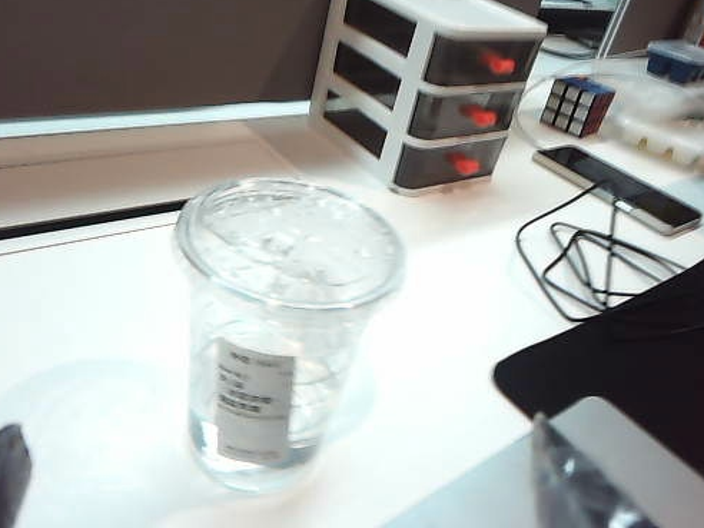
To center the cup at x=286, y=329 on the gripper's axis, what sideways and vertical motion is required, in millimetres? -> Left 11 millimetres; down 83 millimetres.
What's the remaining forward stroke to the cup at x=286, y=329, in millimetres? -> 118 millimetres.
